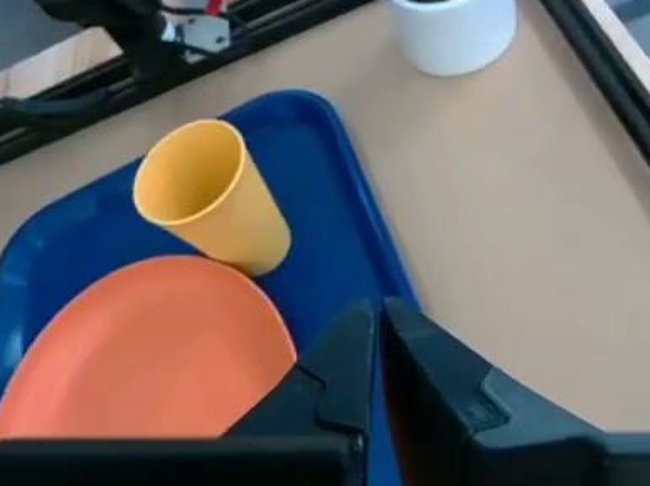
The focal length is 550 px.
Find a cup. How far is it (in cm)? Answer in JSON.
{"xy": [181, 185], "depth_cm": 39.5}
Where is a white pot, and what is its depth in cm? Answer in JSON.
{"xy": [455, 32], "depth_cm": 43.0}
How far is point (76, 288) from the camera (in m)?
0.509
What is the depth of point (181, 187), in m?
0.396
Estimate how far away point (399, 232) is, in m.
0.433
